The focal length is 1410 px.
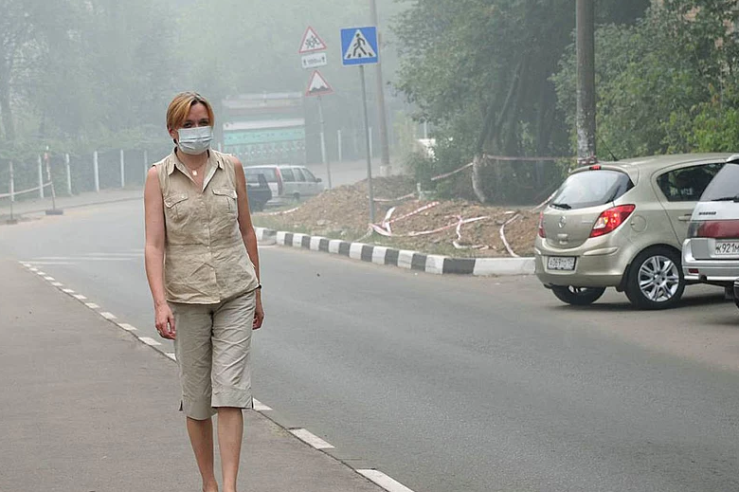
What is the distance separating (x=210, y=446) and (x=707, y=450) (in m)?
2.83

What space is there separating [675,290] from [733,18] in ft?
31.9

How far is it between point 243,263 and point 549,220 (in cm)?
901

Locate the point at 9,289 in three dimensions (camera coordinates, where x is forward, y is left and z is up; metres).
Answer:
(19.55, 4.99, -0.61)

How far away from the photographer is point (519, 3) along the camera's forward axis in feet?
101

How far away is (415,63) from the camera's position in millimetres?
37657

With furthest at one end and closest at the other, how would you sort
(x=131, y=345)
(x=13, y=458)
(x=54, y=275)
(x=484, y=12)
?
(x=484, y=12), (x=54, y=275), (x=131, y=345), (x=13, y=458)

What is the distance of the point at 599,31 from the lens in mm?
27452

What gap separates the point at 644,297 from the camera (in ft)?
47.0

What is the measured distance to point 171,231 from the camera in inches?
245

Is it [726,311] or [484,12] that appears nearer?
[726,311]

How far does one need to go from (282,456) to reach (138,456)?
791 millimetres

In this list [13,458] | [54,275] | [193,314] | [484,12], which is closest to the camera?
[193,314]

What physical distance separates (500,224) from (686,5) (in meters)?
5.03

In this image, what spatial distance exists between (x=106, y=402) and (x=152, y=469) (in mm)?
2422

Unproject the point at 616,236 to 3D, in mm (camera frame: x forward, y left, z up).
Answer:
(14241, -2493, 96)

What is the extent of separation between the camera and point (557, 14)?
31804mm

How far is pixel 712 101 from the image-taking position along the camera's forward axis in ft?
68.0

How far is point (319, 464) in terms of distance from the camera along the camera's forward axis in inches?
292

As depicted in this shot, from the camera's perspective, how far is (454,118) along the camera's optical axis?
39139 millimetres

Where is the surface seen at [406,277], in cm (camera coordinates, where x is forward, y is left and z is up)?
(1993, -53, -44)

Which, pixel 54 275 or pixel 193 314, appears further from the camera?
pixel 54 275

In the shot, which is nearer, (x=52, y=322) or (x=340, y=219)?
(x=52, y=322)
